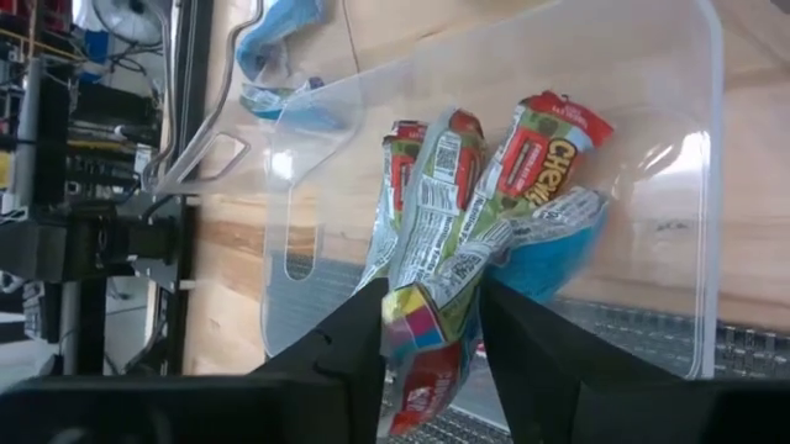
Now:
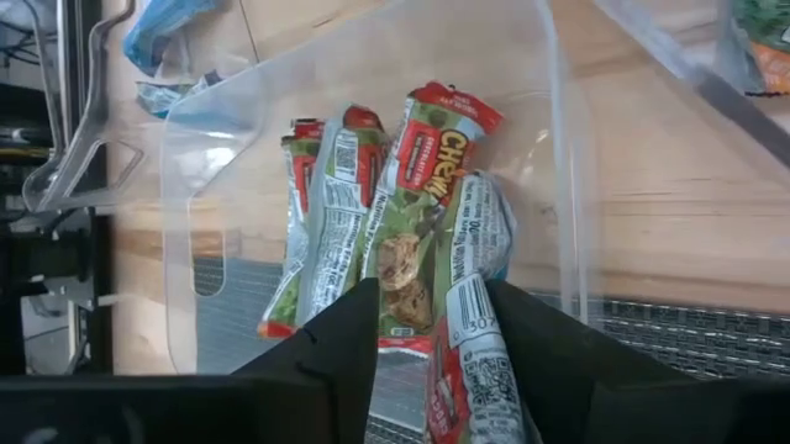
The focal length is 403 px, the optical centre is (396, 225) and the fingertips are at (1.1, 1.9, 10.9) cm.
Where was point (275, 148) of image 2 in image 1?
[370, 150]
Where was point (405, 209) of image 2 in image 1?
[501, 213]
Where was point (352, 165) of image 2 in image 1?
[452, 167]
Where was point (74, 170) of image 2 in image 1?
[191, 158]
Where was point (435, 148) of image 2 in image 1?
[541, 156]
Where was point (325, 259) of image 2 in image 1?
[413, 256]
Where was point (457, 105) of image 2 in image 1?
[568, 115]
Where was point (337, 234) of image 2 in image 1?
[427, 234]
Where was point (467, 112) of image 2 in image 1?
[577, 123]
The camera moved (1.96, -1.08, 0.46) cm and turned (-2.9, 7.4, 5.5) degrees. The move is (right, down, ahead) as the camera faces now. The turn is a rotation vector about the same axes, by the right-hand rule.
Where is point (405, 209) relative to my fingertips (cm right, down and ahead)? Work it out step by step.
Match in image 1: (501, 213)
Lens distortion: small
With the camera's turn undone = (501, 213) rotated by (2.9, -7.4, -5.5) degrees = (445, 186)
Parallax in x = 445 - 405 = 40 px
Pixels from centre = 445 - 396 = 49 px
Depth = (focal length · move right - pixels from centre · move ahead) / parallax = (403 · 1.96 - 49 · 0.46) / 40 = (789.88 - 22.54) / 40 = 767.34 / 40 = 19.2 cm
Right of the camera = (x - centre x) · depth / focal length = (405 - 396) · 19.2 / 403 = 0.4 cm
Down from the camera = (y - centre y) · depth / focal length = (209 - 225) · 19.2 / 403 = -0.8 cm
Offset = (right, down, depth) - fingertips = (0.4, -0.8, 19.2) - (1.1, 1.9, 10.9) = (-0.7, -2.7, 8.3) cm
If I closed now, would that point be between the fingertips? no
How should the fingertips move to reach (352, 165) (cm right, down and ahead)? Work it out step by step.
Match in image 1: (452, 167)
Lens distortion: small
With the camera's turn undone = (452, 167) rotated by (2.9, -7.4, -5.5) degrees = (393, 144)
Parallax in x = 393 - 352 = 41 px
Pixels from centre = 393 - 396 = -3 px
Depth = (focal length · move right - pixels from centre · move ahead) / parallax = (403 · 1.96 - (-3) · 0.46) / 41 = (789.88 - (-1.38)) / 41 = 791.26 / 41 = 19.3 cm
Right of the camera = (x - centre x) · depth / focal length = (352 - 396) · 19.3 / 403 = -2.1 cm
Down from the camera = (y - centre y) · depth / focal length = (165 - 225) · 19.3 / 403 = -2.9 cm
Offset = (right, down, depth) - fingertips = (-2.1, -2.9, 19.3) - (1.1, 1.9, 10.9) = (-3.2, -4.8, 8.4) cm
If I closed now, would that point be between the fingertips? no
